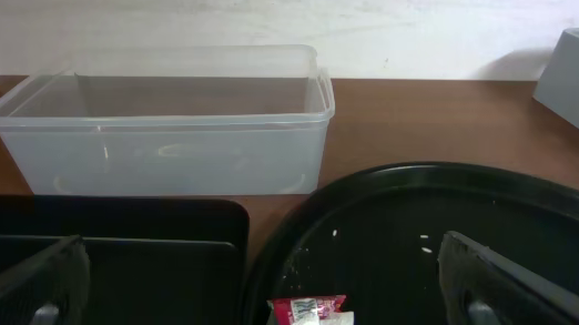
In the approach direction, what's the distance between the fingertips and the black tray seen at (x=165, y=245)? Around 158 mm
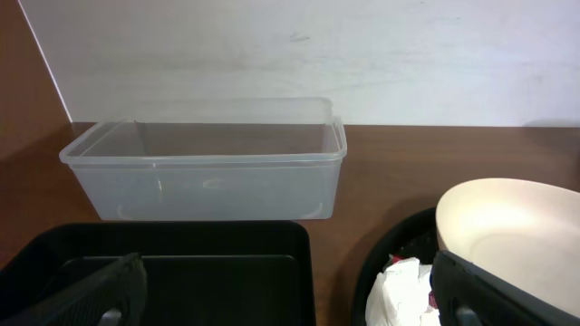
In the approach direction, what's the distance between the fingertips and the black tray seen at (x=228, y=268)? Around 149 mm
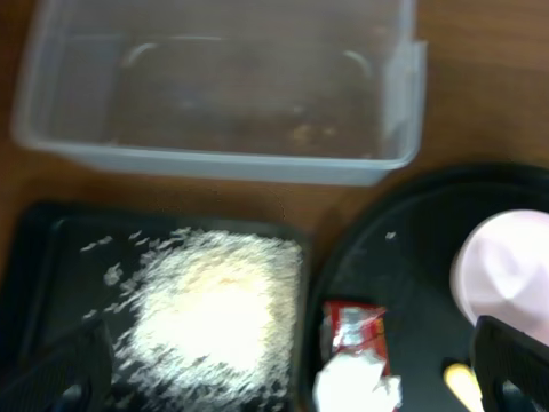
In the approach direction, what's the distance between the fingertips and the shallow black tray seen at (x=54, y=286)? Around 218 mm
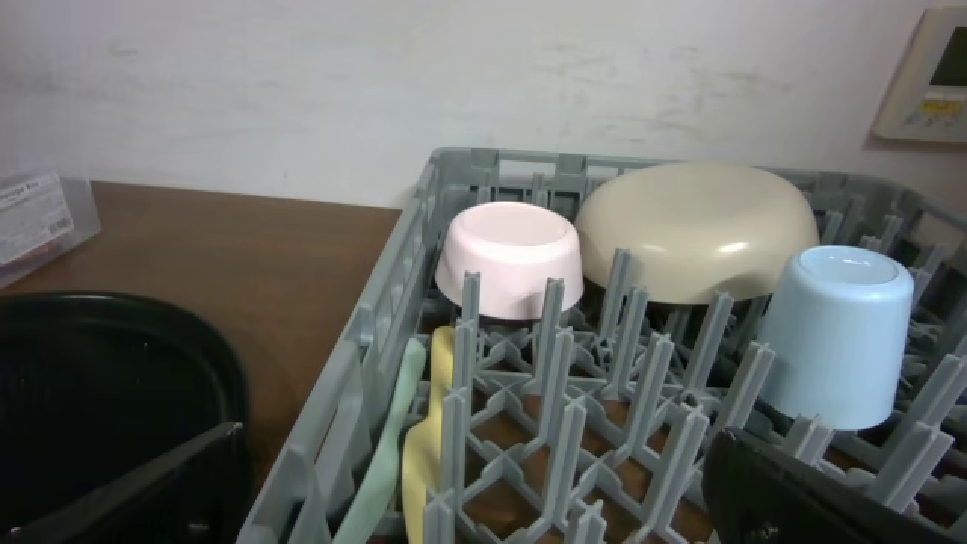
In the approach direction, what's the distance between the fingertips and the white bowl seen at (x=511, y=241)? Around 257 mm
